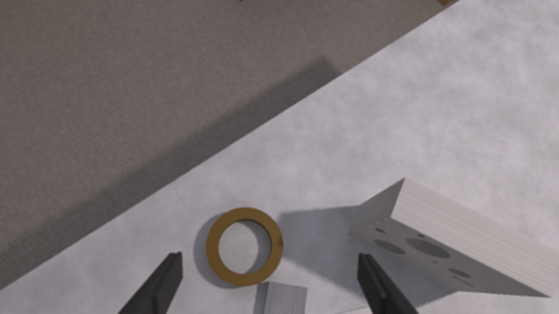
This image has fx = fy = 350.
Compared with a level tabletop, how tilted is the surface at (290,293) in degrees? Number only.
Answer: 0
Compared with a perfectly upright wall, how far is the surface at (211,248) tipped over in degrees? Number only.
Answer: 90
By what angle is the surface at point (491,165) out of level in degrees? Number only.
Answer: 0
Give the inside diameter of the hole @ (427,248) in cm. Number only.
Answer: 5
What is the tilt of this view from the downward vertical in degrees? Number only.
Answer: 20
